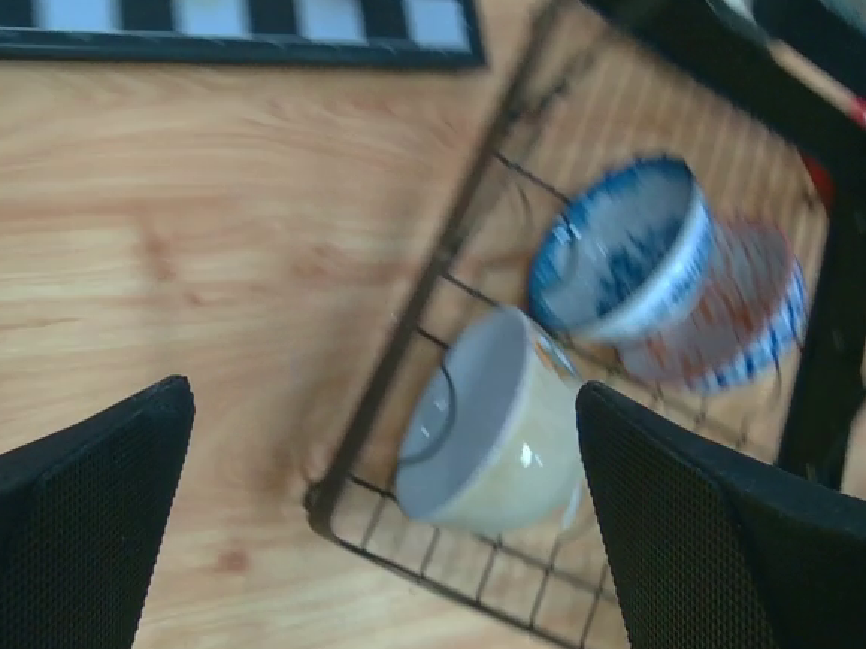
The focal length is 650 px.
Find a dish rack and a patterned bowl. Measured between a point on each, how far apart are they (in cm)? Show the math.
Dish rack: at (644, 78), depth: about 49.1 cm
Patterned bowl: at (621, 260), depth: about 40.0 cm
Gap across the image: about 15.5 cm
Depth gap = 49.1 - 40.0 = 9.1 cm
Distance = sqrt(gap across the image^2 + depth gap^2) = sqrt(15.5^2 + 9.1^2) = 18.0 cm
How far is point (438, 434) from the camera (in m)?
0.34
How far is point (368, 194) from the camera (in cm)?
40.2
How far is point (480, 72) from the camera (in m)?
0.45
